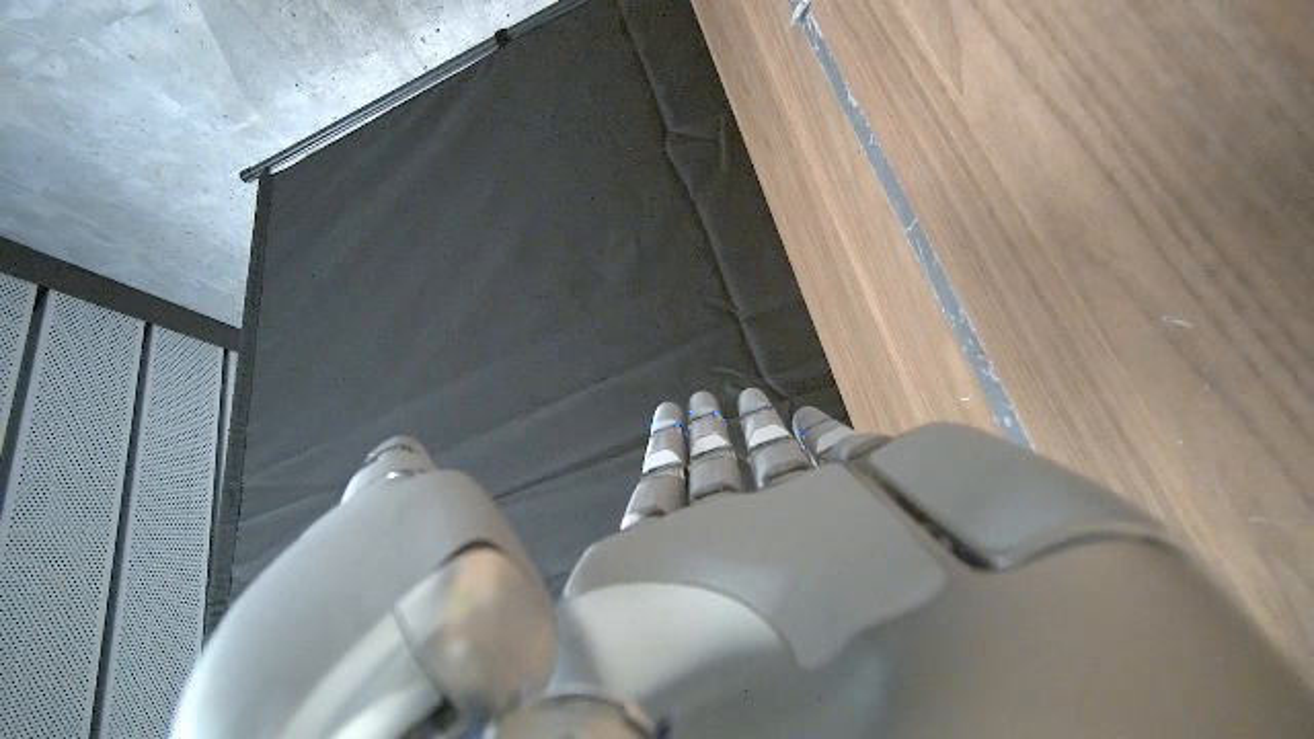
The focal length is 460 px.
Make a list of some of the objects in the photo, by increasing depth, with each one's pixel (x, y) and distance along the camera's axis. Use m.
wooden panel: [896, 364]; 0.344 m
black fabric curtain: [569, 235]; 0.667 m
black curtain rod: [483, 50]; 0.865 m

